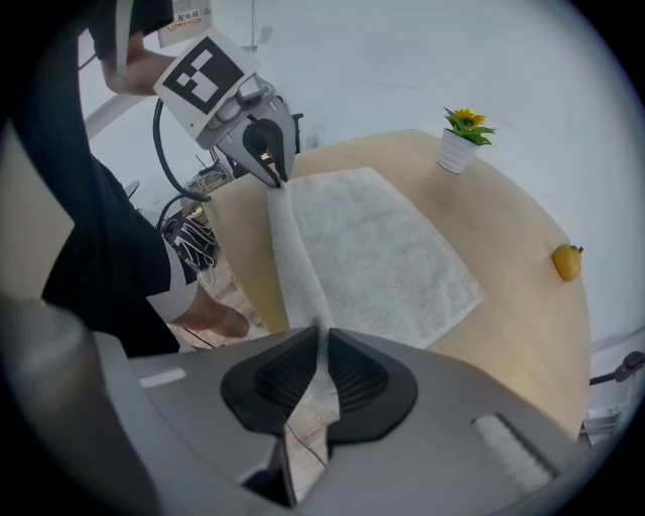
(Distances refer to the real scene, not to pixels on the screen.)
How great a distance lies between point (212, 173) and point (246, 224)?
1748mm

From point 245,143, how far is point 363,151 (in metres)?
0.314

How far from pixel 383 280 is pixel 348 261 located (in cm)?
4.2

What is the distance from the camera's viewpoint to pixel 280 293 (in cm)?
14.9

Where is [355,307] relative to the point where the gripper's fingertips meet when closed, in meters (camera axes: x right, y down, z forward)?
(0.036, -0.003, 0.028)

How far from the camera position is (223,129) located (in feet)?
0.403

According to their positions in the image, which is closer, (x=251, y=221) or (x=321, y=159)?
(x=251, y=221)

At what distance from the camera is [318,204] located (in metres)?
0.219

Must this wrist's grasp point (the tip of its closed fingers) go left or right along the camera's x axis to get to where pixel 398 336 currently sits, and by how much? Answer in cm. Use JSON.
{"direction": "right", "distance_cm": 7.3}

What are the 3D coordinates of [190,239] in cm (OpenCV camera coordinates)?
(-96.7, -10.8, 89.1)

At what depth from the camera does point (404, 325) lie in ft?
0.406

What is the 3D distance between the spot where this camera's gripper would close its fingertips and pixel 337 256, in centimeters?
8.1

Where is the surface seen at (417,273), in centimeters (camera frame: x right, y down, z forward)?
(10.4, 2.2, 15.3)

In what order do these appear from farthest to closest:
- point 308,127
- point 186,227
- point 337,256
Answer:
point 308,127, point 186,227, point 337,256

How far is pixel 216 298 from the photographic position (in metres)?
0.915

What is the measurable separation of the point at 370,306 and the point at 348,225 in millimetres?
106

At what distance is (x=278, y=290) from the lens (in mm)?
151

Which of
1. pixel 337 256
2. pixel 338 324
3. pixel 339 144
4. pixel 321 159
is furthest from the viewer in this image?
pixel 339 144

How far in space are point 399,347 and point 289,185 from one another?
267mm

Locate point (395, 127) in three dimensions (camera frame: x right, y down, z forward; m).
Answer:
(0.429, -0.766, 0.708)

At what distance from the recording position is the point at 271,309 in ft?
0.458

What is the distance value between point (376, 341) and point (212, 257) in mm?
1360

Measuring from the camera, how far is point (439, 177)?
0.288 metres

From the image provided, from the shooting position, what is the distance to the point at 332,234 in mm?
185

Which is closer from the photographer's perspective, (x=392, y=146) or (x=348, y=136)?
(x=392, y=146)

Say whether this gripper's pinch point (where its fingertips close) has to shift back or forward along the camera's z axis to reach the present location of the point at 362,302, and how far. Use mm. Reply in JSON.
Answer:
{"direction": "forward", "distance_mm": 31}

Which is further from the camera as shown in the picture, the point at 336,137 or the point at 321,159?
the point at 336,137
